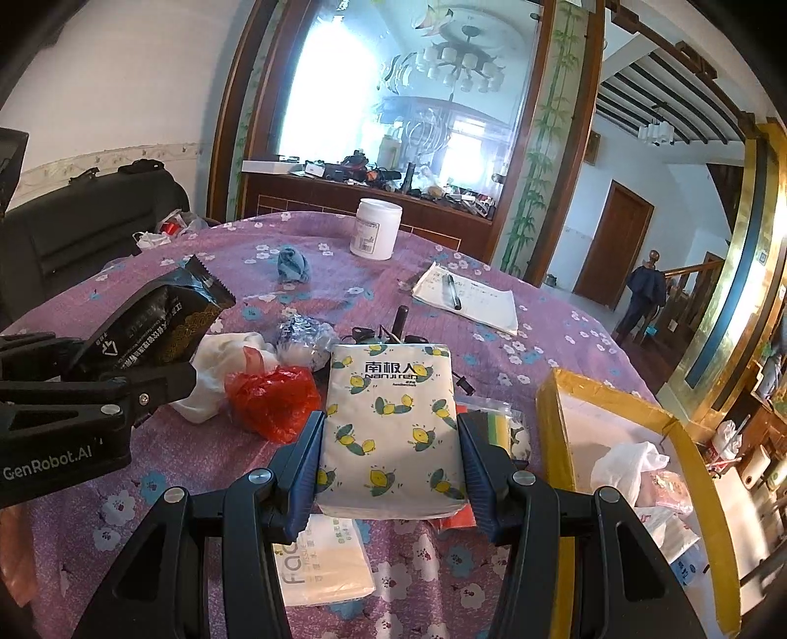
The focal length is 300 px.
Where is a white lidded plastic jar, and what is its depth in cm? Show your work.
Pixel: (377, 229)
Edges: (354, 225), (397, 234)
Apparent size = sqrt((397 - 354)^2 + (234 - 225)^2) = 44 px
Actual size: about 8.3 cm
Distance = focal length * actual size / apparent size = 300 * 8.3 / 44 = 56.6 cm
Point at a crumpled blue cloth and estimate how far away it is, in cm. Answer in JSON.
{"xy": [293, 263], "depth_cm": 38.1}
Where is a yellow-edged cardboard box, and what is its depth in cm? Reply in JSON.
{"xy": [610, 393], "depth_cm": 27.0}
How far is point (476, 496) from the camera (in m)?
0.080
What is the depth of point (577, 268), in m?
3.992
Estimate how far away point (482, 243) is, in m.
1.164
